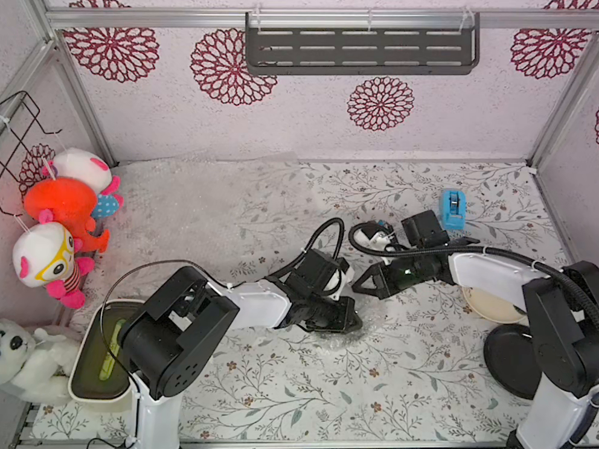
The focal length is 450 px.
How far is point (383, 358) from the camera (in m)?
0.898
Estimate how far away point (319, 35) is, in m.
0.974
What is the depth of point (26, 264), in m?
0.801
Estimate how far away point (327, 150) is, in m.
1.262
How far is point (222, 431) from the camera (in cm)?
81.2
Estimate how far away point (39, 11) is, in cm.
91.3
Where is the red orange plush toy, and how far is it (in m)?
(67, 202), 0.912 m
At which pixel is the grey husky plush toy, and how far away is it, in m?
(35, 366), 0.772 m
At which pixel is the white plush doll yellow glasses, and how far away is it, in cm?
(43, 254), 81.4 cm
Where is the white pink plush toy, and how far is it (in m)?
(85, 166), 0.961 m
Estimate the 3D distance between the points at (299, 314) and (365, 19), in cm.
62.1
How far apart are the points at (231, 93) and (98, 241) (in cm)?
47.3
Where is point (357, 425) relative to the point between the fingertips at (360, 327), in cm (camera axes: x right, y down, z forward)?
-1.7, 14.9, -10.3
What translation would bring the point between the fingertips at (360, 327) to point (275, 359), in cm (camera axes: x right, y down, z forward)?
-17.3, 5.6, -2.7
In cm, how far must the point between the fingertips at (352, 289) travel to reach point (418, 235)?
19.7
